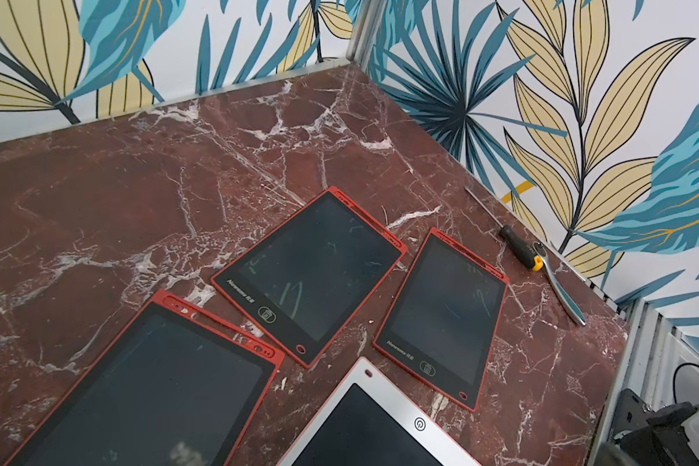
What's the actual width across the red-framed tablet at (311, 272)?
145 millimeters
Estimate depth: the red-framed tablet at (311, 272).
482 millimeters
